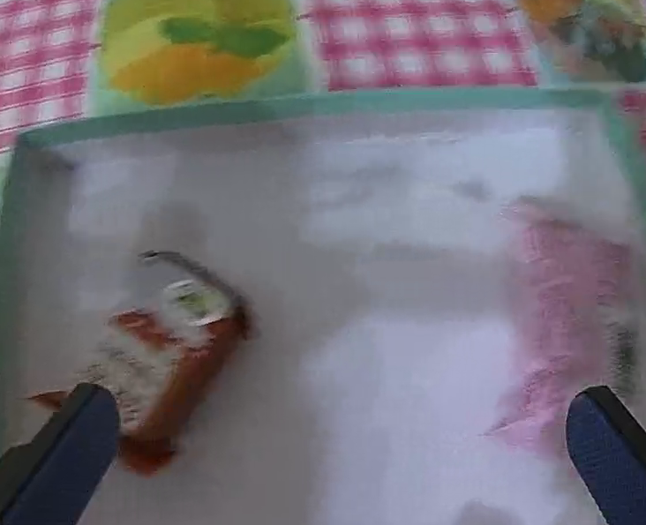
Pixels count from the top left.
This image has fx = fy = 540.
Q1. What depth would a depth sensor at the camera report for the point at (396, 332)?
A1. 22.0 cm.

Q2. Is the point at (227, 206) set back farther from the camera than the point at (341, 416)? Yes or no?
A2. Yes.

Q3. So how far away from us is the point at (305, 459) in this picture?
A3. 19.9 cm.

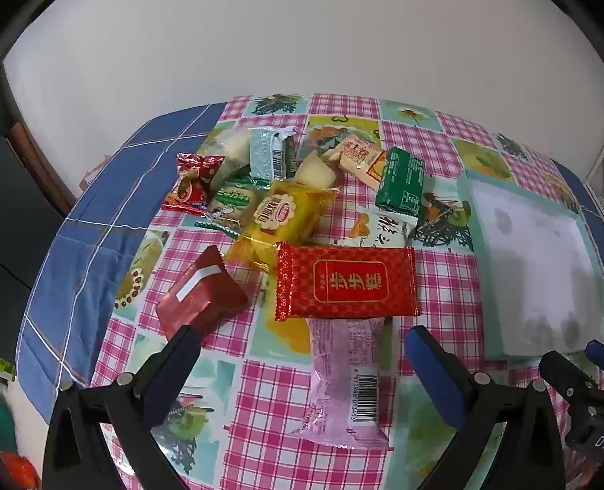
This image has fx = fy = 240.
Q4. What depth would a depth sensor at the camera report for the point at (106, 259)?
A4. 24.4 cm.

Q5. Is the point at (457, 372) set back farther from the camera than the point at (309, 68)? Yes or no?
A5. No.

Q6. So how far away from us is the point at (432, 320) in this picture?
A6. 18.3 cm.

